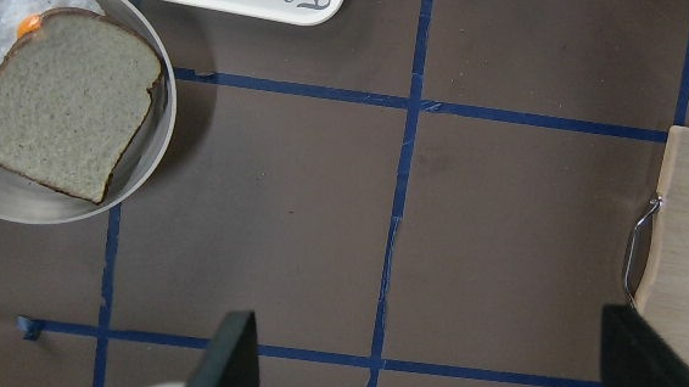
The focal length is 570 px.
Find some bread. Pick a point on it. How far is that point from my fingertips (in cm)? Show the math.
Where the fingertips would meet: at (425, 320), depth ≈ 16.0 cm
Bread: at (71, 87), depth ≈ 40.8 cm
Forward = object depth − fingertip depth = 40.8 − 16.0 = 24.8 cm
Right of the fingertips ≈ -23.7 cm
Down from the fingertips ≈ -7.9 cm
Straight-line distance = √(forward² + right² + down²) = √(24.8² + (-23.7)² + (-7.9)²) = 35.2 cm
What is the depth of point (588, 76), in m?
0.494
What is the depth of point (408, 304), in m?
0.509
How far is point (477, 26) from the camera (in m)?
0.487
